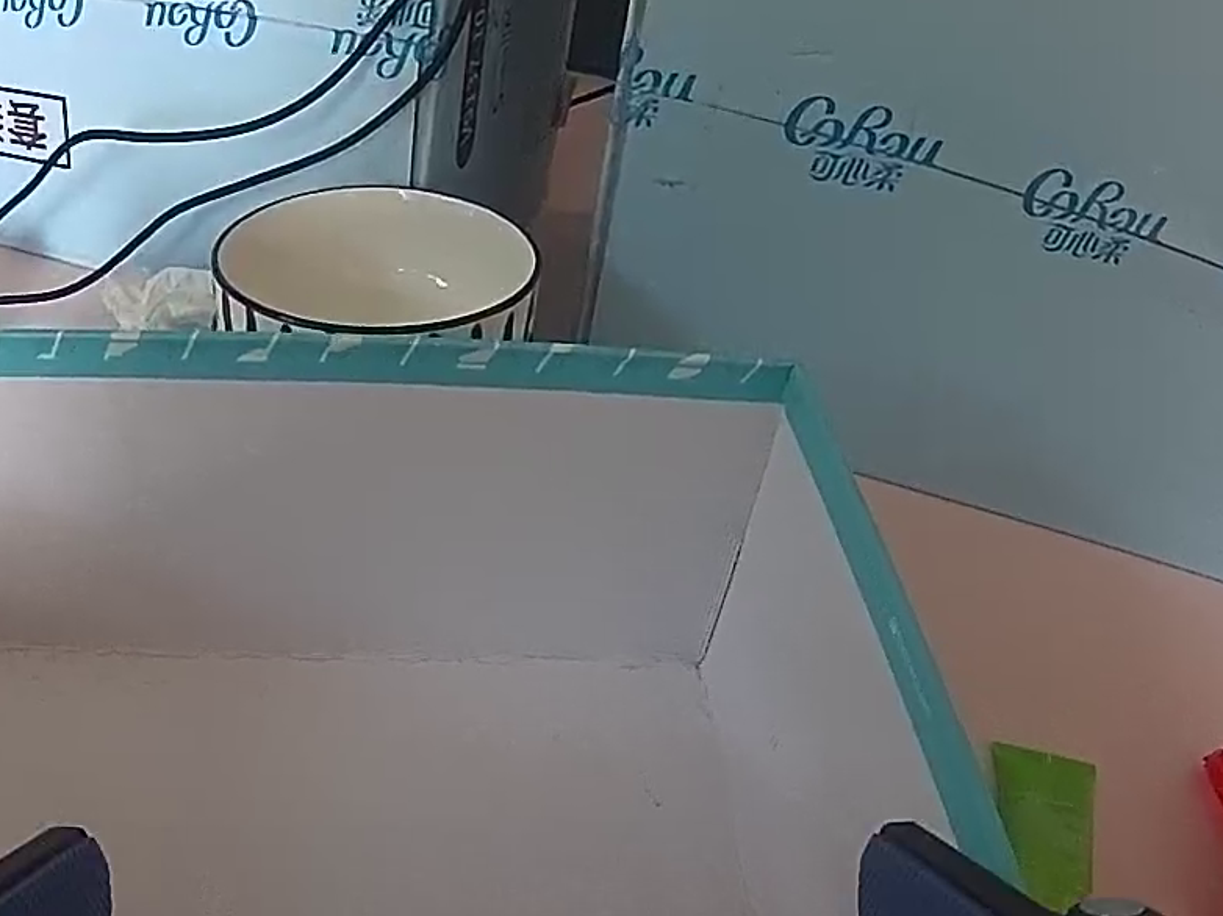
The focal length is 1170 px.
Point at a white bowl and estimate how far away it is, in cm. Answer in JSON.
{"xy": [369, 263], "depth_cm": 41.8}
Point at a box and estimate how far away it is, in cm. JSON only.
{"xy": [482, 715], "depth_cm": 34.2}
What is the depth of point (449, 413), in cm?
29.0
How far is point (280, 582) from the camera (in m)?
0.327
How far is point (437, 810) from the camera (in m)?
0.317
